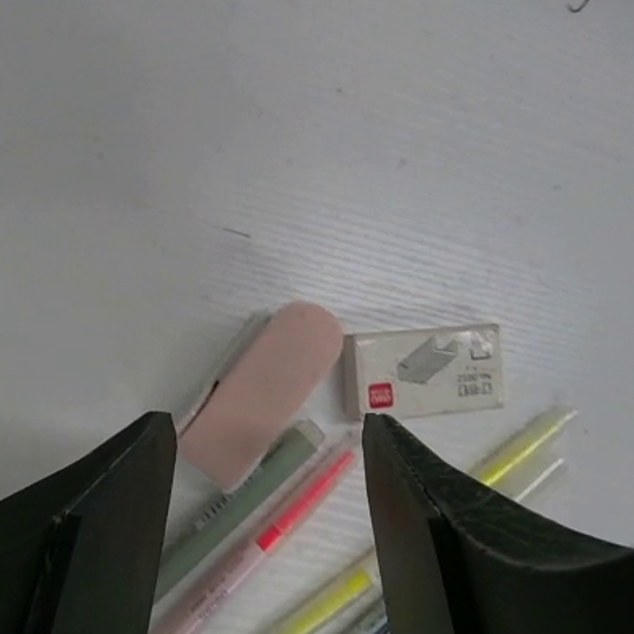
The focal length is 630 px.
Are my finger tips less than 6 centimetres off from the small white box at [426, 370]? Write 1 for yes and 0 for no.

0

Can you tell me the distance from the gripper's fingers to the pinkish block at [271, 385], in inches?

1.4

